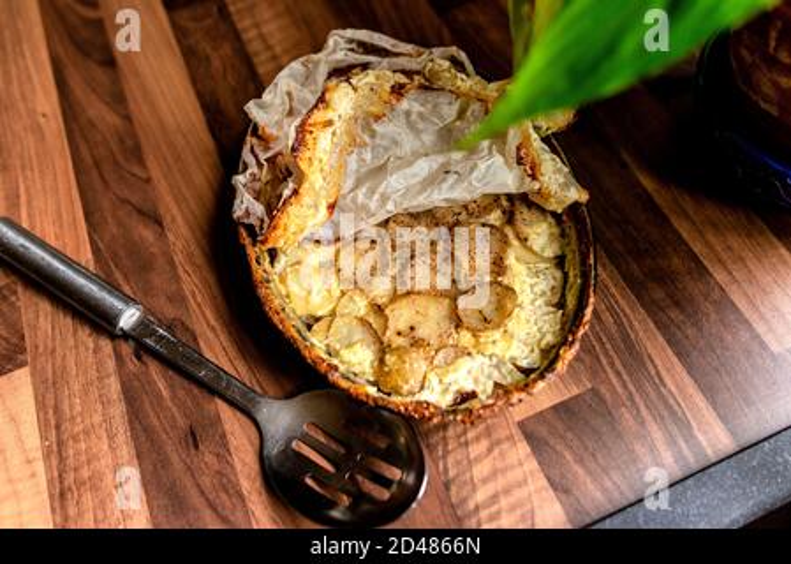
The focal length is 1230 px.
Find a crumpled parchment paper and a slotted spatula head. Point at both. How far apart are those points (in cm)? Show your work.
Crumpled parchment paper: pixel (388, 143), depth ≈ 74.0 cm
Slotted spatula head: pixel (340, 459), depth ≈ 67.6 cm
Difference in the image plane ≈ 18.3 cm
Depth difference = 74.0 - 67.6 = 6.4 cm
Total distance = √(difference in the image plane² + depth difference²) = √(18.3² + 6.4²) = 19.4 cm
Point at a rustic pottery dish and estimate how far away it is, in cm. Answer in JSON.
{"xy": [414, 192], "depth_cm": 72.3}
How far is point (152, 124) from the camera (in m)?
0.799
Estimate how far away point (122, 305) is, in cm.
69.7
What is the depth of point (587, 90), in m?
0.497
